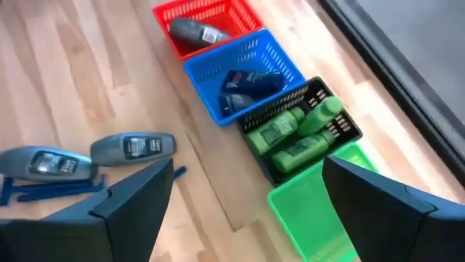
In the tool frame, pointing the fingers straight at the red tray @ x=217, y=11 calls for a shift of 3.9 centimetres to the left and 11.1 centimetres up.
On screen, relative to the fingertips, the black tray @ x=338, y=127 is higher.
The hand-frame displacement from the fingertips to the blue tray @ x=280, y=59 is 6.7 centimetres to the right, 2.9 centimetres up and 30.5 centimetres forward.
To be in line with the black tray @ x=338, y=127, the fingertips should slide 15.4 centimetres to the right.
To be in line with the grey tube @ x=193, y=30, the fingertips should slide 7.5 centimetres to the left.
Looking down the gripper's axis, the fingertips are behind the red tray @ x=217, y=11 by 40.3 centimetres.
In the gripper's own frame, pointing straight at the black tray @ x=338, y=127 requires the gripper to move down.
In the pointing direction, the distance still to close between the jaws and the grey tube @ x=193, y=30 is 32.8 centimetres.
